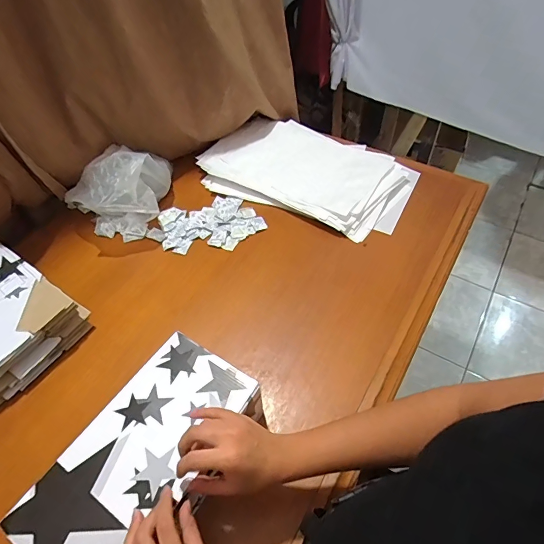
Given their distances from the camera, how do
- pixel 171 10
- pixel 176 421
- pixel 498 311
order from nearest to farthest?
pixel 176 421 < pixel 171 10 < pixel 498 311

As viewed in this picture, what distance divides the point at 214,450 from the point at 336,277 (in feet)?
1.351

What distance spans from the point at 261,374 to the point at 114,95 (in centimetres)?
59.3

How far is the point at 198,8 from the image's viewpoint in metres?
0.718

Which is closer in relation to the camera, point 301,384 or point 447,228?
point 301,384

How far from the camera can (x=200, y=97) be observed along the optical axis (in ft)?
2.707

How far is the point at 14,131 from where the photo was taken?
71.1 centimetres

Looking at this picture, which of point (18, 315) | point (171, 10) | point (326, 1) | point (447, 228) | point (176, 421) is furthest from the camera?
point (326, 1)

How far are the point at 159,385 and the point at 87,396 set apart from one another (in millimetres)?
188

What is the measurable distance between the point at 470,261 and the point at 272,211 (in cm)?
125.3

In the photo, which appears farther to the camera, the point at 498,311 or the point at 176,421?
the point at 498,311

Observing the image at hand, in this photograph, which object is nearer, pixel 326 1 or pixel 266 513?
pixel 266 513

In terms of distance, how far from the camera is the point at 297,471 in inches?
16.59

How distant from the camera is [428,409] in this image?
0.383m

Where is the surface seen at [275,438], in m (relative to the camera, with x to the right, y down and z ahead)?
(0.004, 0.187, 0.437)

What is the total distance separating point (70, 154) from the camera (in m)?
0.791

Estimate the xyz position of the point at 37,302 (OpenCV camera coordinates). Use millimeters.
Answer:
(-372, 49, 618)

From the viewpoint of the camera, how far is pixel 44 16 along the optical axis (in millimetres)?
620

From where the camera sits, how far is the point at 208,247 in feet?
2.589

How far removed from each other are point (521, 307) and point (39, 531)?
175.9 centimetres

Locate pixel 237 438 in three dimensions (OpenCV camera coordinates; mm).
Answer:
(-37, 177, 415)

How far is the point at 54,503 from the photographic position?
0.426 m

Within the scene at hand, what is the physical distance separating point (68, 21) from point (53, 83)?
11.0 centimetres
